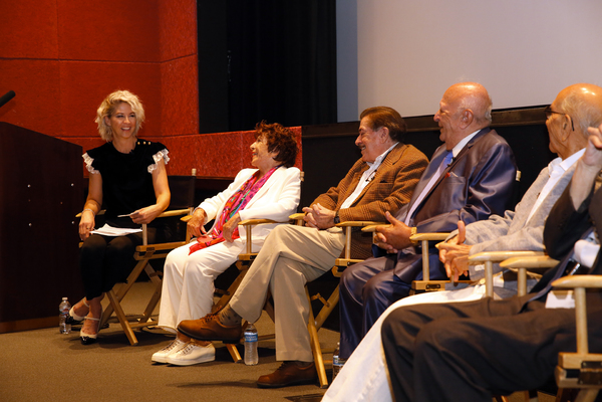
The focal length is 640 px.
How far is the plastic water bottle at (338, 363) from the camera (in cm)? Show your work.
Edges: (337, 342), (336, 376)
True span ≈ 15.5 cm
Span in the image = √((337 − 336)² + (376 − 342)²) = 34 px
Depth = focal length × true span ÷ span in the image = 640 × 15.5 ÷ 34 = 291.8 cm
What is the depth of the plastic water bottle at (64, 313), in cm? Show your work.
Edges: (64, 296), (65, 333)
True span ≈ 25.4 cm
Span in the image = √((65 − 64)² + (333 − 296)²) = 37 px
Depth = focal length × true span ÷ span in the image = 640 × 25.4 ÷ 37 = 439.4 cm
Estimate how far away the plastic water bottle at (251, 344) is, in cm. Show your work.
Edges: (250, 323), (251, 365)
True span ≈ 23.0 cm
Span in the image = √((251 − 250)² + (365 − 323)²) = 42 px
Depth = focal length × true span ÷ span in the image = 640 × 23.0 ÷ 42 = 350.5 cm
